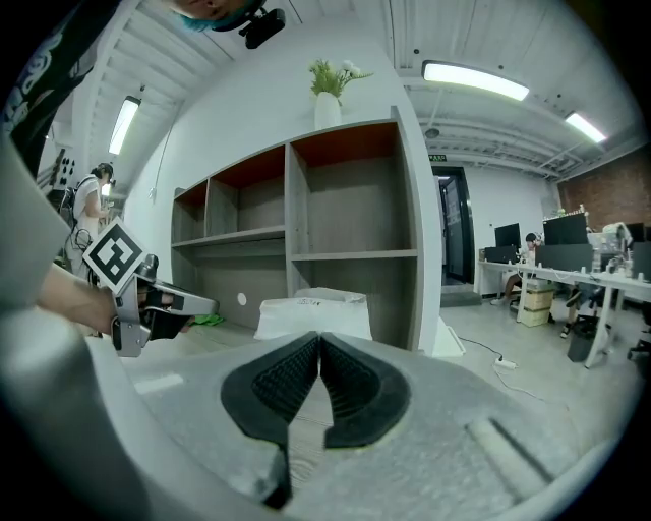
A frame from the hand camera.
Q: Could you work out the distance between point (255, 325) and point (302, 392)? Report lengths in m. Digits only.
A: 0.529
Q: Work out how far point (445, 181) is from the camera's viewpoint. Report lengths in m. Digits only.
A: 2.875
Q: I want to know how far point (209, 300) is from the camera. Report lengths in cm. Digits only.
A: 19.0
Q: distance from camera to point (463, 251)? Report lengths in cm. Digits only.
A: 255.5
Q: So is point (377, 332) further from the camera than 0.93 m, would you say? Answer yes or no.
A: No.
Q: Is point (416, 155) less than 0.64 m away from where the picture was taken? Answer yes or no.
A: Yes.
